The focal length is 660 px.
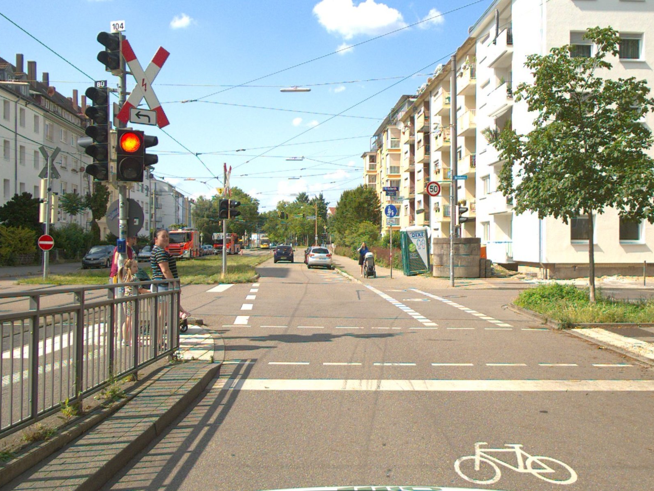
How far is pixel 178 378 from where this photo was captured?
22.8ft

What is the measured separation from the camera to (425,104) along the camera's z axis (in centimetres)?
6169

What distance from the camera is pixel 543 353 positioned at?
9.18m

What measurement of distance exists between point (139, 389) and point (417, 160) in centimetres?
5634

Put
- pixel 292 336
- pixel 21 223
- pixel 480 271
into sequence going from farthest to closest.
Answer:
pixel 21 223 > pixel 480 271 > pixel 292 336

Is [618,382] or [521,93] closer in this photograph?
[618,382]

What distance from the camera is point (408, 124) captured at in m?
69.6

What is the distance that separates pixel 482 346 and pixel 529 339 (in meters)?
1.23

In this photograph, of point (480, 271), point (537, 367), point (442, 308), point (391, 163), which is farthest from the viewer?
point (391, 163)

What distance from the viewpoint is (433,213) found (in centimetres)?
5375

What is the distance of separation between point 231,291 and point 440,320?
9667 millimetres

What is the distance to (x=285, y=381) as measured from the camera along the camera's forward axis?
7382 millimetres

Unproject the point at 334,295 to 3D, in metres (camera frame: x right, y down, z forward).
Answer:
(0.24, 1.49, 20.67)

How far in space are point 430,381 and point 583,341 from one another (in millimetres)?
4299

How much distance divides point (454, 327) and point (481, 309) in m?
4.06

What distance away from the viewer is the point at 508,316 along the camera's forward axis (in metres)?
14.5

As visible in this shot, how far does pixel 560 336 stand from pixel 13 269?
1586 inches

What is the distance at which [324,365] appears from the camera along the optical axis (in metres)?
8.20

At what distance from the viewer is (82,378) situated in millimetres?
5283

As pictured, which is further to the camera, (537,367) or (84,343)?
(537,367)

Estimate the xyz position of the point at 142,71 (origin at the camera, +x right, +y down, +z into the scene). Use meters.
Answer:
(-2.85, -2.55, 10.30)

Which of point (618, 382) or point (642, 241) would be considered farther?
point (642, 241)

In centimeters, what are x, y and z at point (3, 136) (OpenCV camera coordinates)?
(-2719, -872, 5665)
